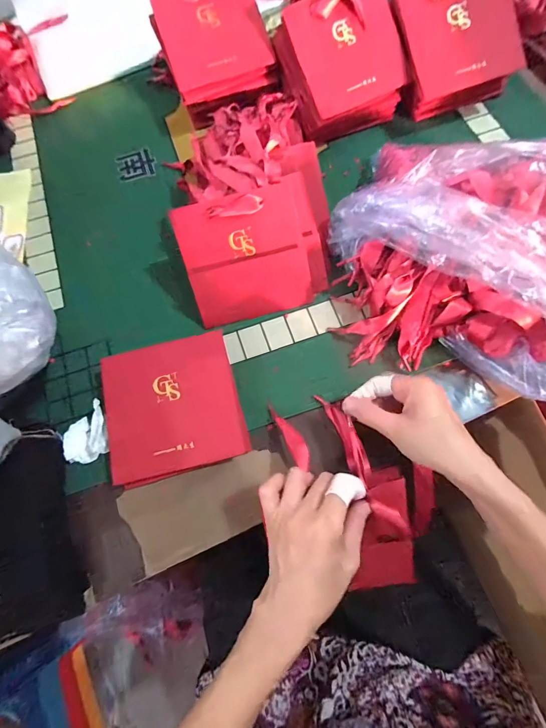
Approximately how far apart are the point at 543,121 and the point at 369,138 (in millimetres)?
242

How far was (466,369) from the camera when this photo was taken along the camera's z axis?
405 mm

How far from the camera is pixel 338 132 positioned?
1.672 feet

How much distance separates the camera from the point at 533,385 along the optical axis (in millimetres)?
361

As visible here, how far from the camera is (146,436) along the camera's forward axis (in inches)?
14.81

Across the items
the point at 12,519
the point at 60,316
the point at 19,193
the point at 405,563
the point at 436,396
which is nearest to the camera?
the point at 436,396

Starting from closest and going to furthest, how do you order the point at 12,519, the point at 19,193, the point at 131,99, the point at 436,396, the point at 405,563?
1. the point at 436,396
2. the point at 405,563
3. the point at 12,519
4. the point at 19,193
5. the point at 131,99

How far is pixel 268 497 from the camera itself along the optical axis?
0.315 meters

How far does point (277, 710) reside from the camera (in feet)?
1.219

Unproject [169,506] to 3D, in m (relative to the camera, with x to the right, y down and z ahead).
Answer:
(-0.113, 0.156, 0.384)

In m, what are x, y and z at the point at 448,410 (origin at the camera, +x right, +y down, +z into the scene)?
(0.155, 0.042, 0.312)

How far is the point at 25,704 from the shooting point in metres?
0.556

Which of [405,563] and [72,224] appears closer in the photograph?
[405,563]

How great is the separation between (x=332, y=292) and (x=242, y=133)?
0.228 m

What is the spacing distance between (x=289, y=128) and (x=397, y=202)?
0.217 meters

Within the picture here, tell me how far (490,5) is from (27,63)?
677mm

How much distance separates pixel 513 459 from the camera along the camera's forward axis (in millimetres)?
452

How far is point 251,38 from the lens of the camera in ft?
1.583

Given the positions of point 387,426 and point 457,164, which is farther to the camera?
point 457,164

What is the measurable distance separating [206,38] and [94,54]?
0.308m

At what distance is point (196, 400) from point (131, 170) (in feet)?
1.238

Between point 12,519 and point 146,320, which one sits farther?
point 146,320

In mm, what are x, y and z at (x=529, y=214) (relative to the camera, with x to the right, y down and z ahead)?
(255, -149, 350)
